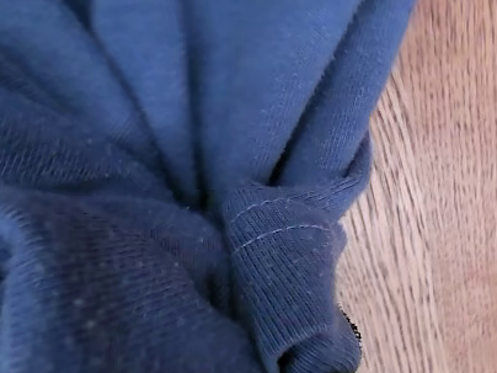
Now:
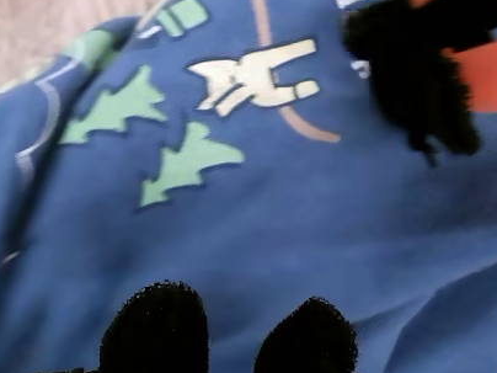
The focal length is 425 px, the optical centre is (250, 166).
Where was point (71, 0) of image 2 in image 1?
out of view
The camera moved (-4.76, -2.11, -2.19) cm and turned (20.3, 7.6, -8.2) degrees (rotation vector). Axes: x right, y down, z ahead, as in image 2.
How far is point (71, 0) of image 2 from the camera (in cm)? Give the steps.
Same point in image 1: out of view, so can't triangulate
Estimated depth: about 17.1 cm
